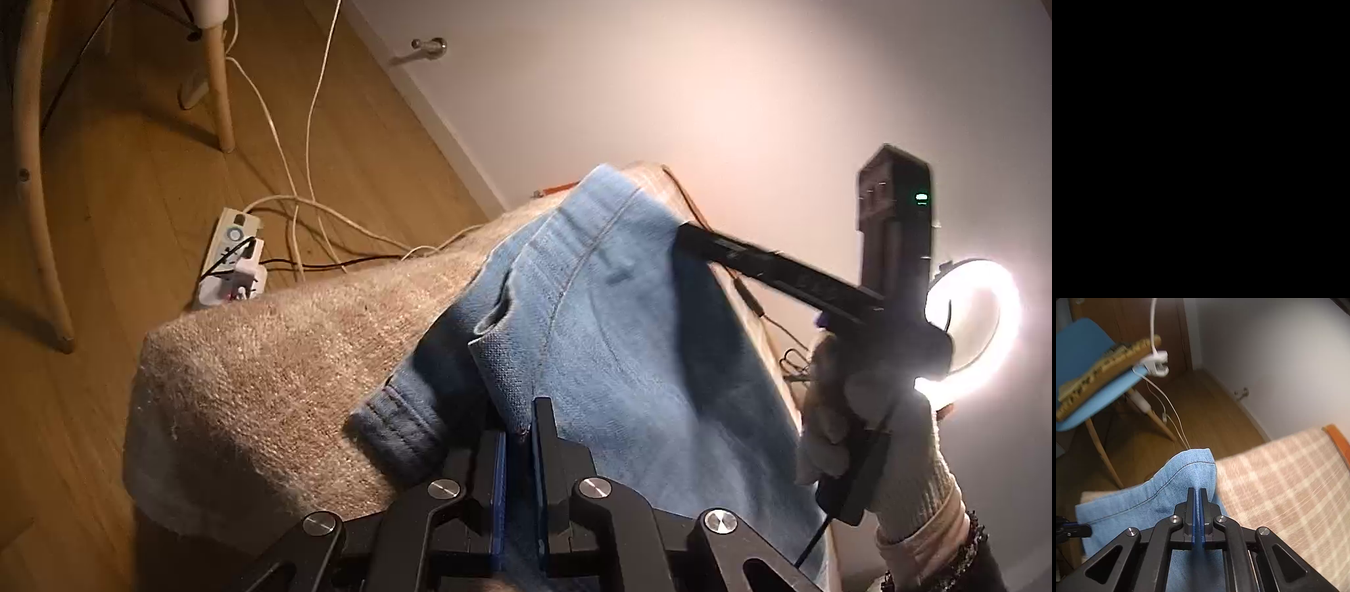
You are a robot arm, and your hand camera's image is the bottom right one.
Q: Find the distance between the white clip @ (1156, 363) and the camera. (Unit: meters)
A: It's roughly 0.372 metres from the lens.
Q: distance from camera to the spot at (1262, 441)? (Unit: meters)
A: Approximately 0.751 metres.
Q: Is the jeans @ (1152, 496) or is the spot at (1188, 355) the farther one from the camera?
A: The spot at (1188, 355) is farther.
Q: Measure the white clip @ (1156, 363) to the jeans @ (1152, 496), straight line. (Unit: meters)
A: That's roughly 0.400 metres.
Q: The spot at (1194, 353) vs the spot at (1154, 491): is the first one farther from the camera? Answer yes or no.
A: yes
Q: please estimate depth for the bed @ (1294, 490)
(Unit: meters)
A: The bed @ (1294, 490) sits about 0.161 metres away.
